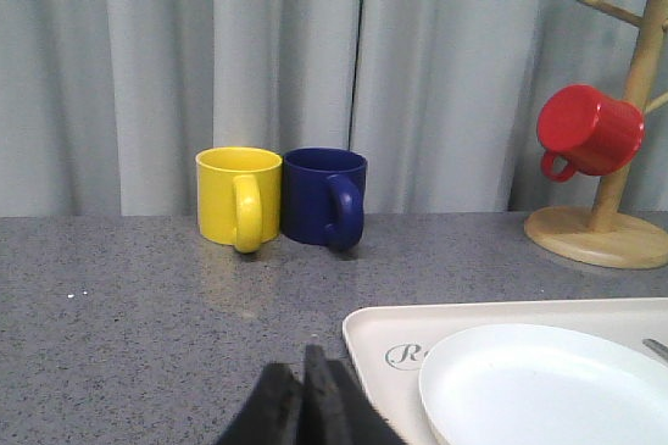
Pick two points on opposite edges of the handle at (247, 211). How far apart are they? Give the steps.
True size ≈ 7.4 cm
Endpoints: (247, 174), (248, 251)
Size in the image = √((248 − 247)² + (251 − 174)²) = 77 px
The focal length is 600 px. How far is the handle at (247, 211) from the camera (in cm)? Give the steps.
Distance = focal length × true size ÷ size in the image = 600 × 7.4 ÷ 77 = 57.7 cm
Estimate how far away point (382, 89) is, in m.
0.645
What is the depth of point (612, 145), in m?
0.555
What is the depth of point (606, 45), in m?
0.658
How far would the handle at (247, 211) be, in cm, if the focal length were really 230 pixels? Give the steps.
Distance = focal length × true size ÷ size in the image = 230 × 7.4 ÷ 77 = 22.1 cm
